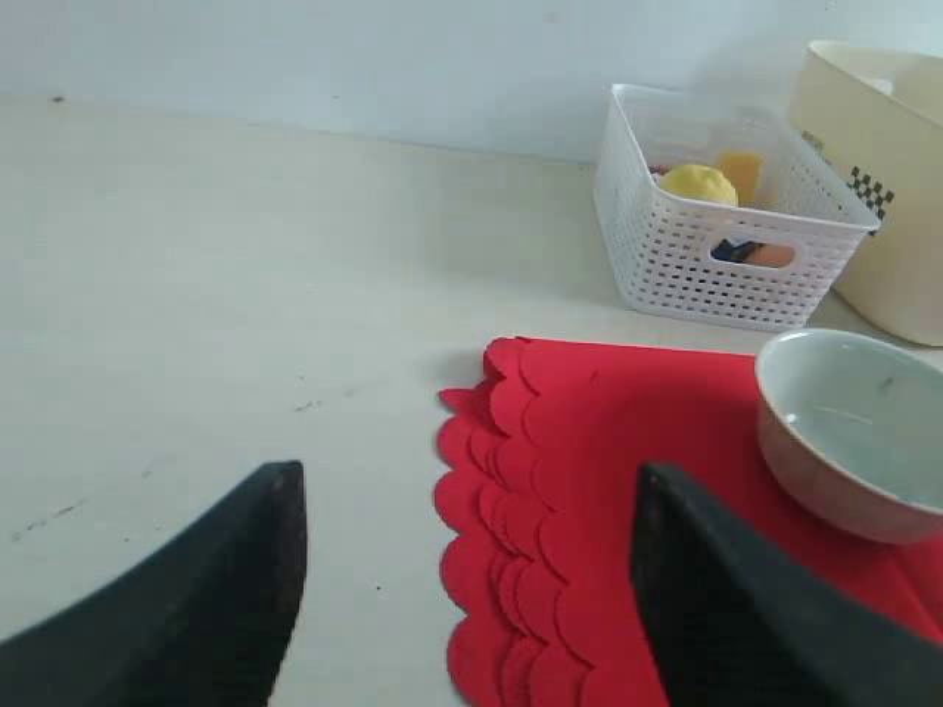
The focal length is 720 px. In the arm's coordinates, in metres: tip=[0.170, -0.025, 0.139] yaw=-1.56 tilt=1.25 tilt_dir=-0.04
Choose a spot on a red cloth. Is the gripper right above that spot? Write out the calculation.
Red cloth: pixel (545, 445)
Where the gripper would land: below the picture
Error right in the picture: about 0.065 m
Error up in the picture: about 0.171 m
Picture right, in the arm's axes = (cos(yaw), sin(yaw)) = (cos(-1.56), sin(-1.56)) = (0.011, -1.000)
Picture up, in the arm's axes = (-sin(yaw), cos(yaw)) = (1.000, 0.011)
Move = error right * picture right + error up * picture up = 0.065 * (0.011, -1.000) + 0.171 * (1.000, 0.011) = (0.172, -0.063) m
Target = tip + move = (0.170, -0.025) + (0.172, -0.063) = (0.342, -0.088) m
Length of the move = sqrt(0.172^2 + (-0.063)^2) = 0.183 m
Lined up (within 0.02 m)? 0.183 >= 0.02, so no
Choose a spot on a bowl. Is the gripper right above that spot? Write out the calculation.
Bowl: pixel (849, 405)
Where the gripper would land: below the picture
Error right in the picture: about 0.234 m
Error up in the picture: about 0.208 m
Picture right, in the arm's axes = (cos(yaw), sin(yaw)) = (cos(-1.56), sin(-1.56)) = (0.011, -1.000)
Picture up, in the arm's axes = (-sin(yaw), cos(yaw)) = (1.000, 0.011)
Move = error right * picture right + error up * picture up = 0.234 * (0.011, -1.000) + 0.208 * (1.000, 0.011) = (0.211, -0.232) m
Target = tip + move = (0.170, -0.025) + (0.211, -0.232) = (0.381, -0.257) m
Length of the move = sqrt(0.211^2 + (-0.232)^2) = 0.314 m
Lined up (within 0.02 m)? 0.314 >= 0.02, so no
